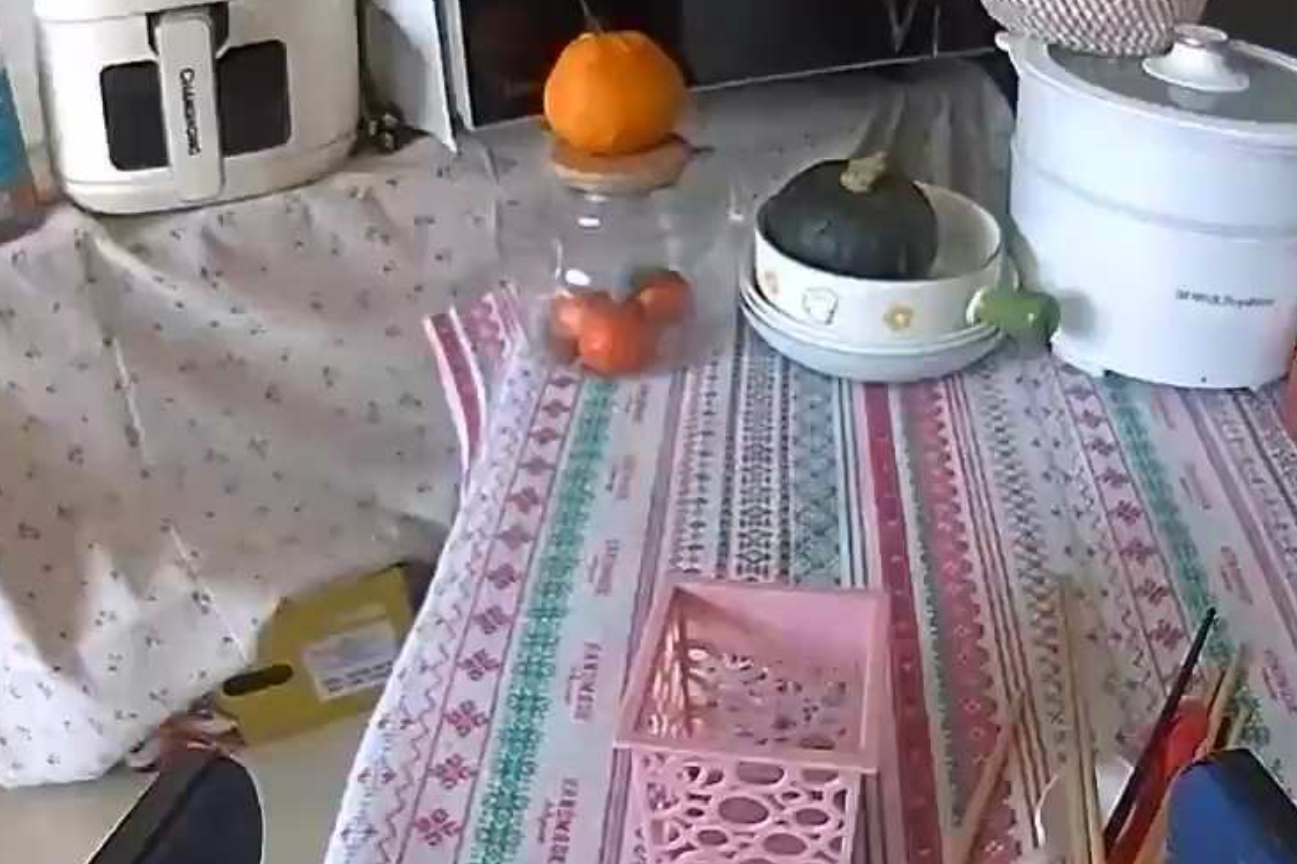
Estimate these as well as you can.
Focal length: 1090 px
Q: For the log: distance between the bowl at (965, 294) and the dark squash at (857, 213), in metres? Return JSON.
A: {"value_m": 0.078}
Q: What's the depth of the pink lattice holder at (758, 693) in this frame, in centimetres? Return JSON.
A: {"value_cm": 39.1}
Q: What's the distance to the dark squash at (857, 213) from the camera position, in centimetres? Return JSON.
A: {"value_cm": 62.0}
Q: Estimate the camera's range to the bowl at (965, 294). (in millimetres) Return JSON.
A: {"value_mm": 614}
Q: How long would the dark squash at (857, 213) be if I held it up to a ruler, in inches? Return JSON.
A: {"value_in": 4.2}
